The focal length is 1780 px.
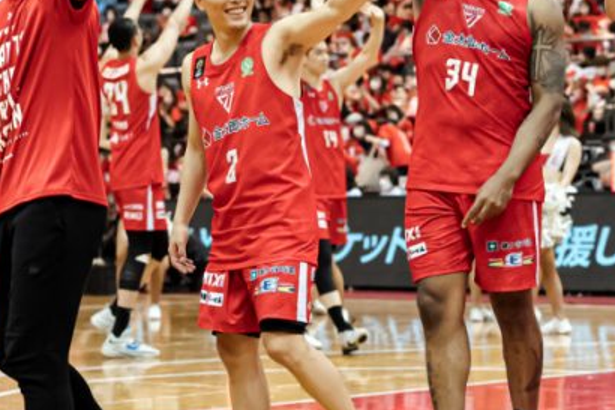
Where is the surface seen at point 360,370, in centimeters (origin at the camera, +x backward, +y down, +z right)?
(-1161, 107, 34)

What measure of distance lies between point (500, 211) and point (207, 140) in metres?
1.15

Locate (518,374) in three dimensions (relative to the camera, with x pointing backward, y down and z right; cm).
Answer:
(-695, 65, 81)

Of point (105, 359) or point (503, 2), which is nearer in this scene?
point (503, 2)

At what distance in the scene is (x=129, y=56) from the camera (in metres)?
13.2

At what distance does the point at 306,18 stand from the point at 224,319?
3.77ft

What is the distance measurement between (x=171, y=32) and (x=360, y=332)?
3808 millimetres

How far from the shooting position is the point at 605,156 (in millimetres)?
20813

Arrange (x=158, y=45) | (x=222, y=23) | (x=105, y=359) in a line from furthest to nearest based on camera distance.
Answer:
1. (x=105, y=359)
2. (x=158, y=45)
3. (x=222, y=23)

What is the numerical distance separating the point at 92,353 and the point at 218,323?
6846 mm

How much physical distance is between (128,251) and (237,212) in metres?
7.02

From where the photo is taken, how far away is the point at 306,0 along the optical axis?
29.9 metres

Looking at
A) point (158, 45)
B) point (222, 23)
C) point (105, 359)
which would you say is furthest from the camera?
point (105, 359)

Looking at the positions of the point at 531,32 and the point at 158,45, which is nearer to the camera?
the point at 531,32

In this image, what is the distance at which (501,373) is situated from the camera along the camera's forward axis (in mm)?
11221

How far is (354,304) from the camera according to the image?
1835cm

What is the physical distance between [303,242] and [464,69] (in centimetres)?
95

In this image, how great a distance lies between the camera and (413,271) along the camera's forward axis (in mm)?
6827

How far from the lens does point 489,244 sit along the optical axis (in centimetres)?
683

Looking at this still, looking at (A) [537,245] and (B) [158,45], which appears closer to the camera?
(A) [537,245]

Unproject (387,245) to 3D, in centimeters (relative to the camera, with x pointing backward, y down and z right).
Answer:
(-1955, 44, 88)

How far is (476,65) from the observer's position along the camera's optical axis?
22.4ft

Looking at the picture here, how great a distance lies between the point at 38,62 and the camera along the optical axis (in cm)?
611
